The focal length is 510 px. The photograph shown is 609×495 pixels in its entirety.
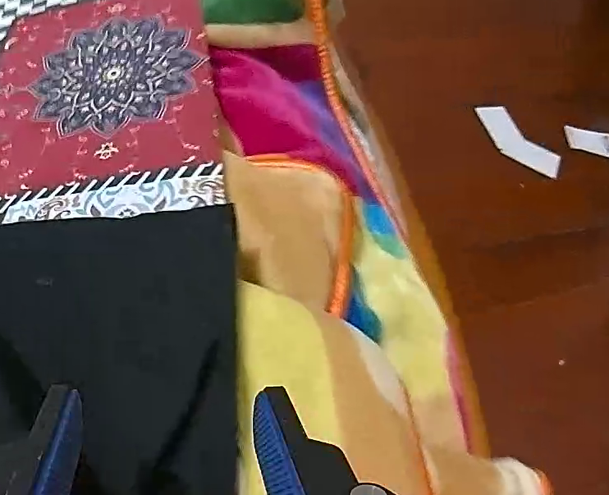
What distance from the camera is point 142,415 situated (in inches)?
6.29

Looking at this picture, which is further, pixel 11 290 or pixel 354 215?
pixel 354 215

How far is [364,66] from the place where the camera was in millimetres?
1181

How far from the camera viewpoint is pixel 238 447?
0.16 metres

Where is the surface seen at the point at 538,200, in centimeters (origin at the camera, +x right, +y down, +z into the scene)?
(47.2, -9.6, 93.7)

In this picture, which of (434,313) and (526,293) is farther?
(526,293)

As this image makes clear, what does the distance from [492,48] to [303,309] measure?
4.167ft

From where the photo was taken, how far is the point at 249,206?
265mm

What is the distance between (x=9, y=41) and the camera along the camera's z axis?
1.110 ft

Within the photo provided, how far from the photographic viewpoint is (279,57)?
38.2cm

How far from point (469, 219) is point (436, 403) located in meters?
0.68

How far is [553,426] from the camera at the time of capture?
0.69 m

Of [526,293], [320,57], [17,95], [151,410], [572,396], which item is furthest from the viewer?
[526,293]

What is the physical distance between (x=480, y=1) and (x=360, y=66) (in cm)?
56.3

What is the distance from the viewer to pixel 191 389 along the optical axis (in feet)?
0.56

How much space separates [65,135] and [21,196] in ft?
0.18

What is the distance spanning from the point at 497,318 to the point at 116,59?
70.0cm

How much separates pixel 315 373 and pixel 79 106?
240 millimetres

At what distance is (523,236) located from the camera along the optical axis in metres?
0.89

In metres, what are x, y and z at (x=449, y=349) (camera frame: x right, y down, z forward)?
(0.097, 0.063, 0.320)

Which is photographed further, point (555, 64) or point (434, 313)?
point (555, 64)

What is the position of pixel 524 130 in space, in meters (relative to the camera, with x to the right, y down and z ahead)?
(0.505, -0.257, 1.049)

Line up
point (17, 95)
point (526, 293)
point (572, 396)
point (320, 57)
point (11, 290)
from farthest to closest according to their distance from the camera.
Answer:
1. point (526, 293)
2. point (572, 396)
3. point (320, 57)
4. point (17, 95)
5. point (11, 290)
